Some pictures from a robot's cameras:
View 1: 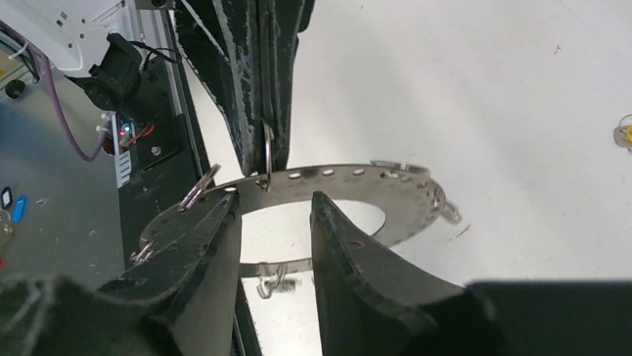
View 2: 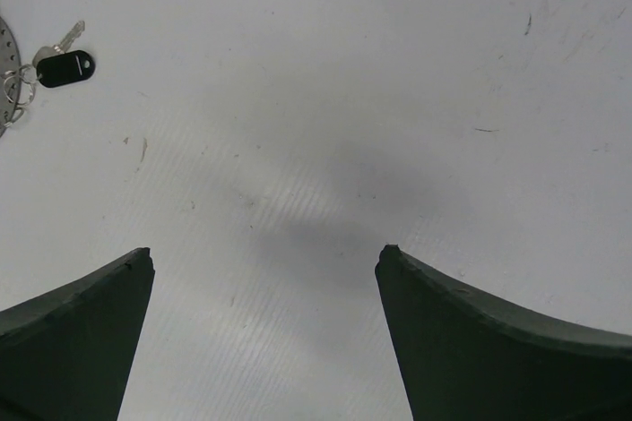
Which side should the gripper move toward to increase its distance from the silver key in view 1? Left.
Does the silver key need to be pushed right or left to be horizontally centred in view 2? Right.
